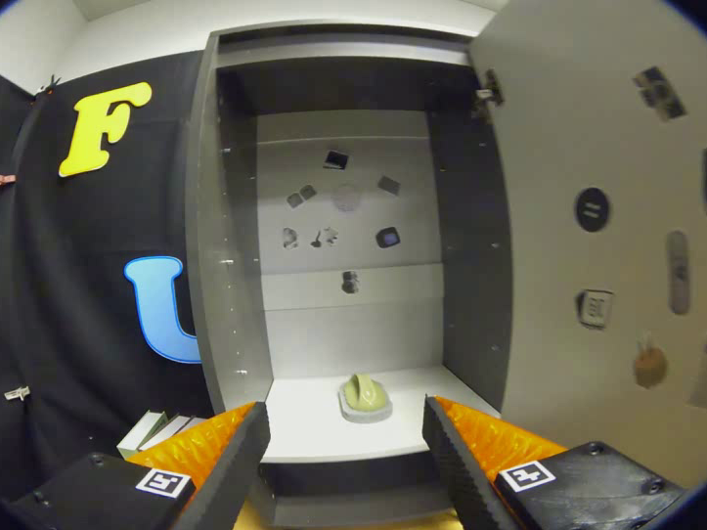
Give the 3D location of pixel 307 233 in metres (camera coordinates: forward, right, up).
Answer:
(0.603, -0.087, 0.070)

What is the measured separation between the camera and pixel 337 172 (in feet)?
1.988

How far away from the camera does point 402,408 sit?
1.465 feet

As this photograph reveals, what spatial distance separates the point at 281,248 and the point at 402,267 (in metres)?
0.236

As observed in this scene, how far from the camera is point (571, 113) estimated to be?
0.203 meters

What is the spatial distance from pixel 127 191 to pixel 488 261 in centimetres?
76.5

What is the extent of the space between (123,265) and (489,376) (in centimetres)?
78.3

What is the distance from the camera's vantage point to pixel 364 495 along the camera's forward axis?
418mm

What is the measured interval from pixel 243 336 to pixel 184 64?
816mm

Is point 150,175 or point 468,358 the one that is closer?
point 468,358

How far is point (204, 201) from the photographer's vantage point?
30.8 cm

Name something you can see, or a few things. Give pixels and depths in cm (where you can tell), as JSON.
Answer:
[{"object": "cabinet door", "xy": [622, 229]}, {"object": "white bottom shelf", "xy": [309, 424], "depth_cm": 40.5}]

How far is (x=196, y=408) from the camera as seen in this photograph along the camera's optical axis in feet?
2.120

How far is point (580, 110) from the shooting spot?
191 mm

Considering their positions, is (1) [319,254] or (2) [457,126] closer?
(2) [457,126]

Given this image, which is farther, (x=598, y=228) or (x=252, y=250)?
(x=252, y=250)

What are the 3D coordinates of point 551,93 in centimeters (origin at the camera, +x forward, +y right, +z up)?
(21.9, 18.9, 18.8)

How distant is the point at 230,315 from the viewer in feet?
1.221
